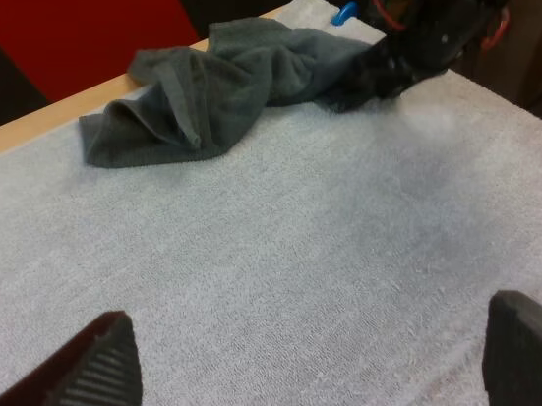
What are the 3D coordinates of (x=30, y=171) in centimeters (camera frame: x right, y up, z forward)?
(-21.2, 2.8, 53.7)

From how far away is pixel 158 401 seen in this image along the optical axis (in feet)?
1.284

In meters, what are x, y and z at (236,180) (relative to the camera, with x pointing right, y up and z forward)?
(-0.031, 0.020, 0.535)

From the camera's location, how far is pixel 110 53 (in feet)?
3.226

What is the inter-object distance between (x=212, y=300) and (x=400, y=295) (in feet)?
0.464

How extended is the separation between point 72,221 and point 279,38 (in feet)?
0.995

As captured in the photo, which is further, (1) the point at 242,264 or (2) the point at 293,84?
(2) the point at 293,84

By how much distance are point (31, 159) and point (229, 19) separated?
640 millimetres

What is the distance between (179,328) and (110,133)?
0.209 metres

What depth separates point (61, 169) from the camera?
539 mm

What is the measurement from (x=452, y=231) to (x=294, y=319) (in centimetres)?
16.0

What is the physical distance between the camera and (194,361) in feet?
1.350

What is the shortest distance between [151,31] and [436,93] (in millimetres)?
555

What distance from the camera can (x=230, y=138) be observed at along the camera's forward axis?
0.570 meters

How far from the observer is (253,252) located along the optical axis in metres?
0.478

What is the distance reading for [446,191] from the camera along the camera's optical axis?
0.531 meters

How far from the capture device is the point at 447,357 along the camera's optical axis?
0.418 meters

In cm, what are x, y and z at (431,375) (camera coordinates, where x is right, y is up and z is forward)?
(10.9, -11.7, 40.8)

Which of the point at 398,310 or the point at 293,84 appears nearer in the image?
the point at 398,310

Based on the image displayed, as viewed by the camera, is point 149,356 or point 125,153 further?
point 125,153

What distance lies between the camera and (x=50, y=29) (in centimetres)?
89.4
